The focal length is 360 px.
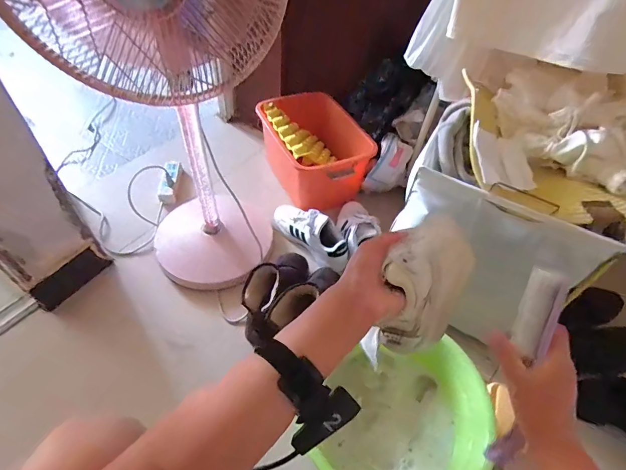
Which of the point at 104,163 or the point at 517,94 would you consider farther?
the point at 104,163

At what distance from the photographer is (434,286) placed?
0.395 meters

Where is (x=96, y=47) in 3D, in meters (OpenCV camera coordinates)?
(-0.298, -0.256, 0.491)

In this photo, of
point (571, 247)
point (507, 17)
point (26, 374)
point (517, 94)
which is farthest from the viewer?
point (26, 374)

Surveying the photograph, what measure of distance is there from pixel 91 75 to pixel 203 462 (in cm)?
52.6

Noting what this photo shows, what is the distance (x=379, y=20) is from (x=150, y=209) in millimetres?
1058

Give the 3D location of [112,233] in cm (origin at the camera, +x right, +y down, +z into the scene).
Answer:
(-60.5, -0.4, 108.0)

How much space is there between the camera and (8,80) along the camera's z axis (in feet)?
5.815

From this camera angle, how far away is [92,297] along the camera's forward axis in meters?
0.926

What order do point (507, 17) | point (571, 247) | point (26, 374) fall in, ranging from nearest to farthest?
point (571, 247), point (507, 17), point (26, 374)

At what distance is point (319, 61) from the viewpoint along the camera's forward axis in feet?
4.688

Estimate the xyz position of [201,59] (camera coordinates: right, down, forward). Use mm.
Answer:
(-165, -260, 529)

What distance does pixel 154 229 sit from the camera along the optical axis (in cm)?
105.8

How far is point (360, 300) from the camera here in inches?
14.98

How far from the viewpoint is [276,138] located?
3.560 ft

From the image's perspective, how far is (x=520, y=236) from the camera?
62.7 centimetres

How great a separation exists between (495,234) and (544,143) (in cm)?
20.6

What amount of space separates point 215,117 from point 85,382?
102.0 centimetres

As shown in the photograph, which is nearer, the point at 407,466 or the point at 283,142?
the point at 407,466

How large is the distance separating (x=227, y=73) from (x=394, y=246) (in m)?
0.378

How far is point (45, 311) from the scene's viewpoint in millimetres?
886

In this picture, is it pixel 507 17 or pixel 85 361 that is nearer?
pixel 507 17

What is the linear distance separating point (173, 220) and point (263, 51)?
63.8 cm
